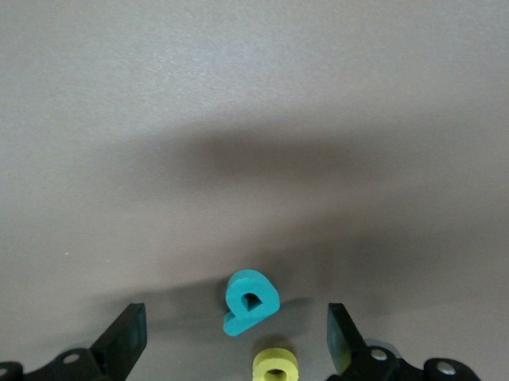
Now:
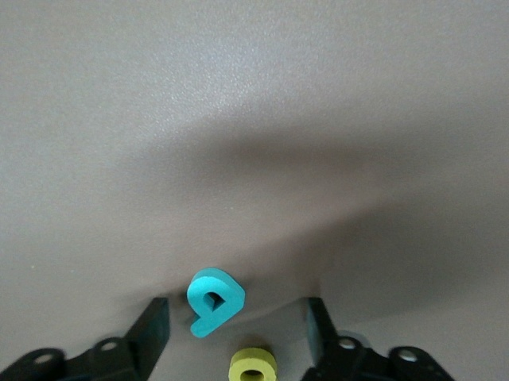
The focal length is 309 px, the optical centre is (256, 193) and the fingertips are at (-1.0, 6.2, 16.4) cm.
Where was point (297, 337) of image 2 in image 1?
[317, 339]
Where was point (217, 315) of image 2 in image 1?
[252, 315]
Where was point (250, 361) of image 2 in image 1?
[275, 361]
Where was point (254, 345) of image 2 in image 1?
[278, 345]
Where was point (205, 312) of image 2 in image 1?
[241, 312]
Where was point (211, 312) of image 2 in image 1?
[246, 312]
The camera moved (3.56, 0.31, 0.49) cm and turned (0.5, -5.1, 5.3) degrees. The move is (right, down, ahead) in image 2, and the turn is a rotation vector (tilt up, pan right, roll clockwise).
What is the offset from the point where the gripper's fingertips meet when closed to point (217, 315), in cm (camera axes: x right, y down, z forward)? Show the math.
In image 1: (252, 315)
Lens distortion: small
Corrected for the turn = (252, 315) rotated by (-0.5, 5.1, -5.3) degrees = (291, 317)
Parallax in x = 291 − 217 = 74 px
Pixels from centre = 291 − 256 = 35 px
Depth = (focal length × move right − pixels from centre × move ahead) / parallax = (309 × 3.56 − 35 × 0.49) / 74 = (1100.04 − 17.15) / 74 = 1082.89 / 74 = 14.6 cm
Right of the camera = (x − centre x) × depth / focal length = (217 − 256) × 14.6 / 309 = -1.8 cm
Down from the camera = (y − centre y) × depth / focal length = (315 − 193) × 14.6 / 309 = 5.8 cm
Offset = (right, down, depth) − fingertips = (-1.8, 5.8, 14.6) − (-1.0, 6.2, 16.4) = (-0.8, -0.4, -1.8) cm
Between the fingers? yes
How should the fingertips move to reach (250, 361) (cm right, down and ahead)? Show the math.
In image 1: (275, 361)
Lens distortion: small
Corrected for the turn = (275, 361) rotated by (-0.5, 5.1, -5.3) degrees = (319, 363)
Parallax in x = 319 − 250 = 69 px
Pixels from centre = 319 − 256 = 63 px
Depth = (focal length × move right − pixels from centre × move ahead) / parallax = (309 × 3.56 − 63 × 0.49) / 69 = (1100.04 − 30.87) / 69 = 1069.17 / 69 = 15.5 cm
Right of the camera = (x − centre x) × depth / focal length = (250 − 256) × 15.5 / 309 = -0.3 cm
Down from the camera = (y − centre y) × depth / focal length = (361 − 193) × 15.5 / 309 = 8.4 cm
Offset = (right, down, depth) − fingertips = (-0.3, 8.4, 15.5) − (-1.0, 6.2, 16.4) = (0.7, 2.2, -0.9) cm
Between the fingers? no
